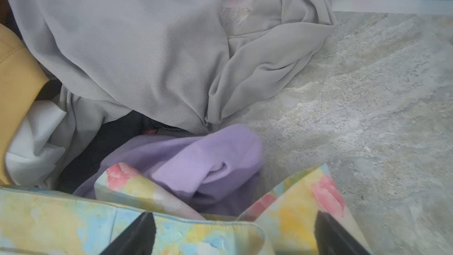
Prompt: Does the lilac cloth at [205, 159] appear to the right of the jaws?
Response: No.

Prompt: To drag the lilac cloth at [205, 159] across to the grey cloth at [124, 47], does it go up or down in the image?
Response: Up.

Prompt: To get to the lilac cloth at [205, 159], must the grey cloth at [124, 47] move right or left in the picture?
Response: Right.

